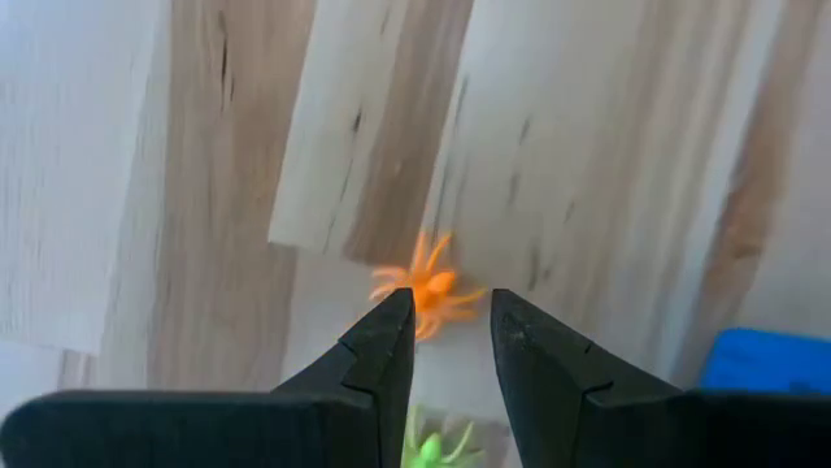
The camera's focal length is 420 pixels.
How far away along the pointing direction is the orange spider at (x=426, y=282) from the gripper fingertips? 0.7 in
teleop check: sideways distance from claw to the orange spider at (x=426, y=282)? Left 0.3 in
